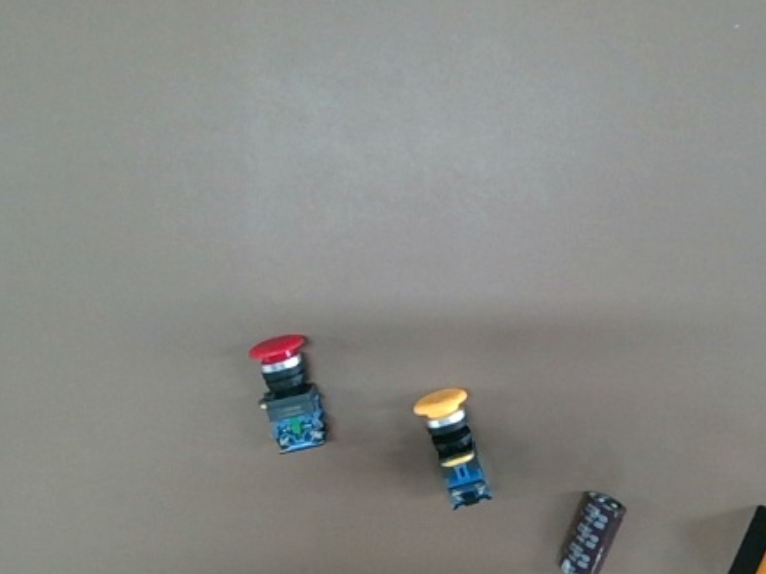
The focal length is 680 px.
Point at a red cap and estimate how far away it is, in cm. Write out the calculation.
Pixel: (273, 351)
Edges: (250, 357), (306, 341)
Apparent size = sqrt((306 - 250)^2 + (357 - 341)^2) = 58 px
Physical size: about 3.9 cm
Distance from the camera = focal length * physical size / apparent size = 680 * 3.9 / 58 = 45.7 cm
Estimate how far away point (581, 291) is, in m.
0.481
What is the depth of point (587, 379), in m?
0.495
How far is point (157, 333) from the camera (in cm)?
48.9
